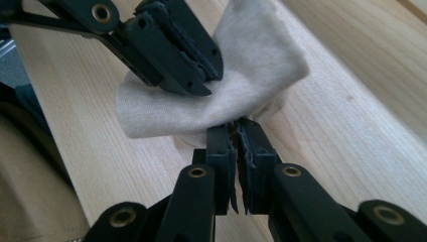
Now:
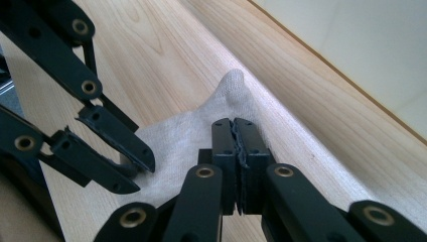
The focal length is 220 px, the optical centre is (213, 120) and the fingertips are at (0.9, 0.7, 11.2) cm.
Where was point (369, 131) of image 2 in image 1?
[425, 68]
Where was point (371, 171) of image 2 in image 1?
[421, 115]
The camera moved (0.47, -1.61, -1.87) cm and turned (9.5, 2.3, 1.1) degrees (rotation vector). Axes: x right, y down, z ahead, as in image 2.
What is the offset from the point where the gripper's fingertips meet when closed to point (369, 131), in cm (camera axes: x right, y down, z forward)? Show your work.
Match in image 1: (425, 68)
Lens distortion: small
Without the rotation = (425, 68) rotated by (-9.5, -2.3, -1.1) degrees = (403, 103)
Disparity in x = 403 − 369 = 34 px
Pixels from centre = 403 − 213 = 190 px
Depth = (focal length × move right − pixels from centre × move ahead) / disparity = (220 × 0.47 − 190 × (-1.87)) / 34 = (103.4 − (-355.3)) / 34 = 458.7 / 34 = 13.5 cm
Right of the camera = (x − centre x) × depth / focal length = (369 − 213) × 13.5 / 220 = 9.6 cm
Down from the camera = (y − centre y) × depth / focal length = (131 − 120) × 13.5 / 220 = 0.7 cm
Offset = (right, down, depth) − fingertips = (9.6, 0.7, 13.5) − (0.9, 0.7, 11.2) = (8.7, 0.0, 2.3) cm
Would closing now pinch that exact spot? no
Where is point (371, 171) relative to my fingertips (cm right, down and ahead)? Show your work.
Match in image 1: (421, 115)
Lens distortion: small
Without the rotation = (421, 115) rotated by (-9.5, -2.3, -1.1) degrees = (407, 147)
Disparity in x = 407 − 371 = 36 px
Pixels from centre = 407 − 213 = 194 px
Depth = (focal length × move right − pixels from centre × move ahead) / disparity = (220 × 0.47 − 194 × (-1.87)) / 36 = (103.4 − (-362.78)) / 36 = 466.18 / 36 = 12.9 cm
Right of the camera = (x − centre x) × depth / focal length = (371 − 213) × 12.9 / 220 = 9.3 cm
Down from the camera = (y − centre y) × depth / focal length = (171 − 120) × 12.9 / 220 = 3.0 cm
Offset = (right, down, depth) − fingertips = (9.3, 3.0, 12.9) − (0.9, 0.7, 11.2) = (8.4, 2.3, 1.7) cm
Would closing now pinch that exact spot? no
